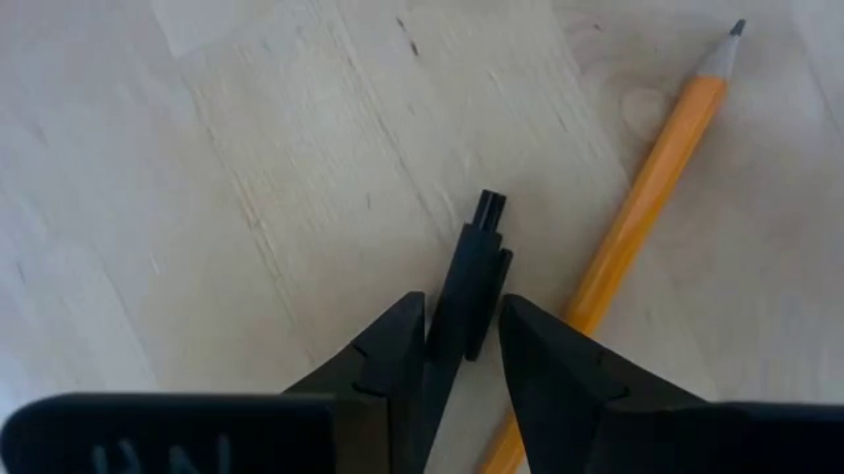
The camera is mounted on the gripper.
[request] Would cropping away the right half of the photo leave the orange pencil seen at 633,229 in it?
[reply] no
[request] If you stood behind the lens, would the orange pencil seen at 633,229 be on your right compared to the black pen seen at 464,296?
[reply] yes
